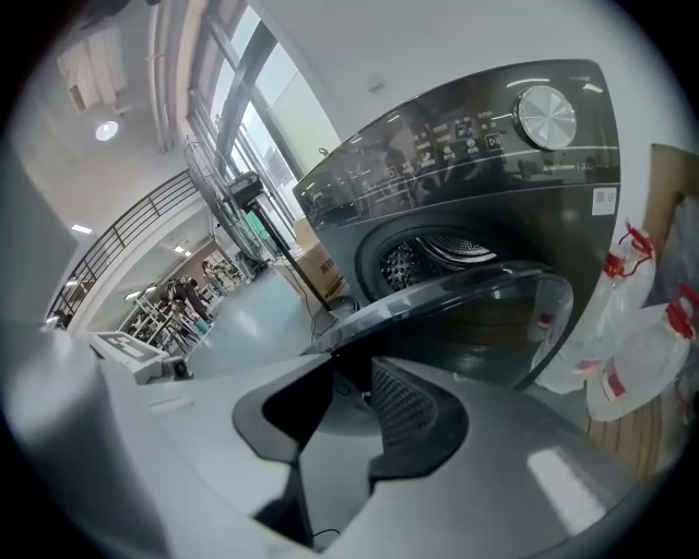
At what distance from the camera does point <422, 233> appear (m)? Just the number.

0.26

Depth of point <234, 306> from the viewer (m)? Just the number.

3.02

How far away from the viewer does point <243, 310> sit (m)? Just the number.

2.56

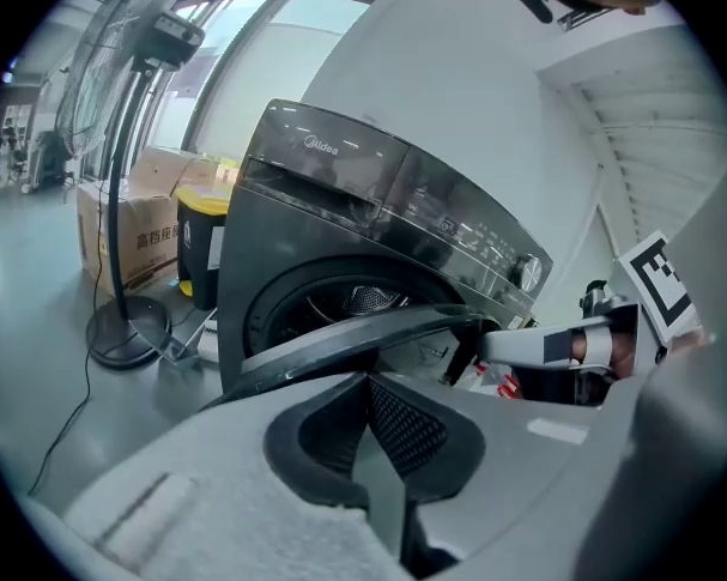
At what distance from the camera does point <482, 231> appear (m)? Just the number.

0.23

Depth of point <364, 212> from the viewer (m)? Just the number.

0.22

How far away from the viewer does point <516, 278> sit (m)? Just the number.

0.26

